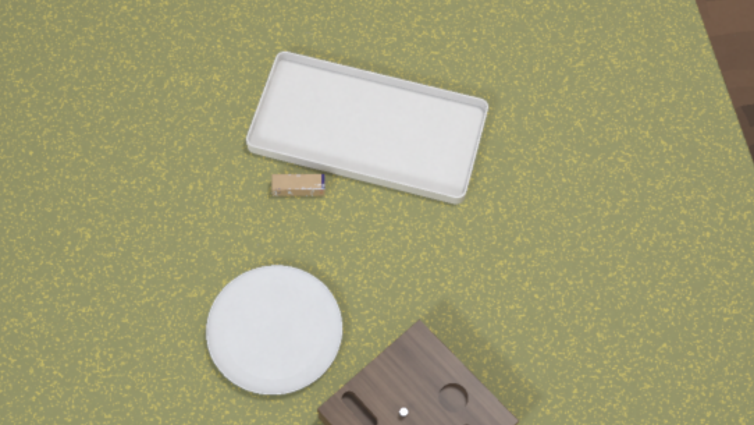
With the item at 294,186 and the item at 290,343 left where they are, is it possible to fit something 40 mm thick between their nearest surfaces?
Yes.

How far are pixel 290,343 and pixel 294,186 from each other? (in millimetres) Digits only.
168

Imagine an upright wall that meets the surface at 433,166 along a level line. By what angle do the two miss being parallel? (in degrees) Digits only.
90

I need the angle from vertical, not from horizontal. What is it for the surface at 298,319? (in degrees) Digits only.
90

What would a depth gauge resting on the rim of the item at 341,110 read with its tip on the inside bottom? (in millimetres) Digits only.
13

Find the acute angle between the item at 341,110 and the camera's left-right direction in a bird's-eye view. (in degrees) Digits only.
15

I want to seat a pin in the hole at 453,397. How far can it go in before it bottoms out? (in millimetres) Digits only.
8

